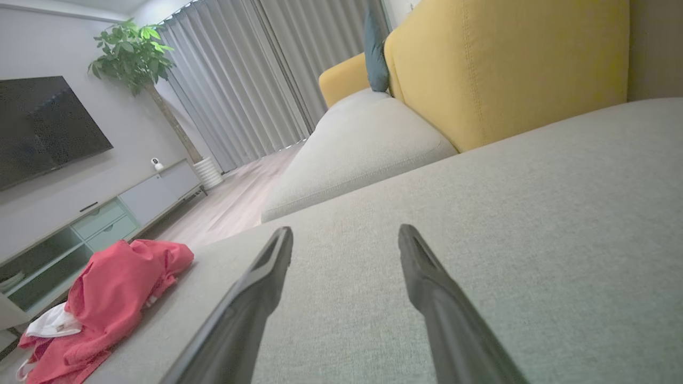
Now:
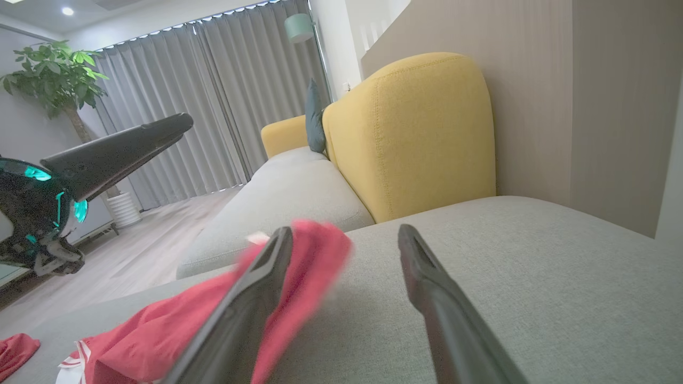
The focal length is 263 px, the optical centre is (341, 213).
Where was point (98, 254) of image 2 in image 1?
[194, 213]
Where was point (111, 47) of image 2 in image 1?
[170, 17]
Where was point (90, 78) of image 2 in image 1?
[158, 52]
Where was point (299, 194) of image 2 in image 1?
[369, 133]
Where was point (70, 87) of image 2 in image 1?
[144, 64]
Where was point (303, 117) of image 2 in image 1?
[361, 55]
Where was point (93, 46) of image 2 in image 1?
[155, 20]
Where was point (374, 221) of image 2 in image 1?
[458, 151]
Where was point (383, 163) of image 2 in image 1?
[474, 75]
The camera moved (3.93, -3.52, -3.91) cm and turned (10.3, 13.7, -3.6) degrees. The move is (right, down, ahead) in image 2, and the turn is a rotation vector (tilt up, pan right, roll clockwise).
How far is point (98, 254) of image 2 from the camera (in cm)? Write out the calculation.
Match in image 1: (194, 213)
Lens distortion: too large to triangulate
Depth by eye: about 222.0 cm
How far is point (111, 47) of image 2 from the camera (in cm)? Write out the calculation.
Match in image 1: (170, 17)
Lens distortion: too large to triangulate
Depth by eye: about 311.8 cm
